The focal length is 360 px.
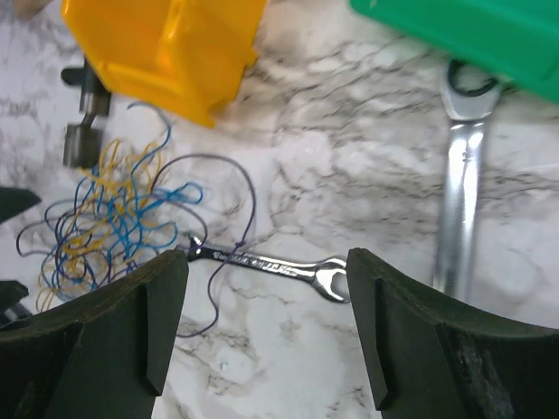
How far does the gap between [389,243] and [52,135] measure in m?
0.381

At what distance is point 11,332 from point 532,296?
20.9 centimetres

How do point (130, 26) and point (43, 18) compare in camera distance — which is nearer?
point (130, 26)

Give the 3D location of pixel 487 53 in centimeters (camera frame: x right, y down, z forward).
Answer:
(9.4, -7.0, 15.8)

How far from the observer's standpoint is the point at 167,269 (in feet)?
0.406

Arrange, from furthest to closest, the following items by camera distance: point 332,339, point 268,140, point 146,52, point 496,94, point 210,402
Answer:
point 146,52, point 210,402, point 268,140, point 332,339, point 496,94

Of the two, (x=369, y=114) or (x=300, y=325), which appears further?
(x=300, y=325)

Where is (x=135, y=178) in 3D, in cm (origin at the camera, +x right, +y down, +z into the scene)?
(-13.2, -2.8, 32.3)

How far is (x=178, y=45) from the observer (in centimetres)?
19.7

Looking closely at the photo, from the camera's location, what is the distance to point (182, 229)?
0.293m

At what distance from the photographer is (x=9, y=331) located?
0.067 meters

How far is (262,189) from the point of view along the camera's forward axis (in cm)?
25.5

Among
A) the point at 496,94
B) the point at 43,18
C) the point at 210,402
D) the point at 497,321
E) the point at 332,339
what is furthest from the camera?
the point at 43,18

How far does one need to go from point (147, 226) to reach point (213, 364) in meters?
0.131

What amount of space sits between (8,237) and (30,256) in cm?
5.7

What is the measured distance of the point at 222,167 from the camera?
273mm

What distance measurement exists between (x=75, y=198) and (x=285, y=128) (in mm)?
251

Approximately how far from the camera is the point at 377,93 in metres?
0.215

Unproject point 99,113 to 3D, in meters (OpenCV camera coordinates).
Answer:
(-0.169, -0.091, 0.333)

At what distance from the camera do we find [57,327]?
2.71 inches

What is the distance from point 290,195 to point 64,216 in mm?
275

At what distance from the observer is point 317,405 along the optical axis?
9.14 inches

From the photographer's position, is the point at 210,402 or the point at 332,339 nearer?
the point at 332,339
